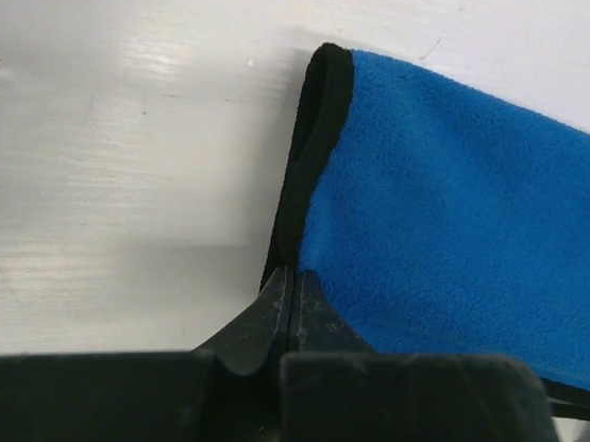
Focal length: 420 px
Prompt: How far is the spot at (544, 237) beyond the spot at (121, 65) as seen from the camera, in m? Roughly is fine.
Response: 0.03 m.

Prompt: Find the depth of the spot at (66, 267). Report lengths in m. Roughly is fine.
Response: 0.16 m.

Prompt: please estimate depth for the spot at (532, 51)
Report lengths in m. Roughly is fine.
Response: 0.17 m.

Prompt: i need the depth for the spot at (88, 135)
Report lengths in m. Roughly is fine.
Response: 0.15 m.

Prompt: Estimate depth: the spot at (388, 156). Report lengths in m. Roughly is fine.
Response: 0.15 m.

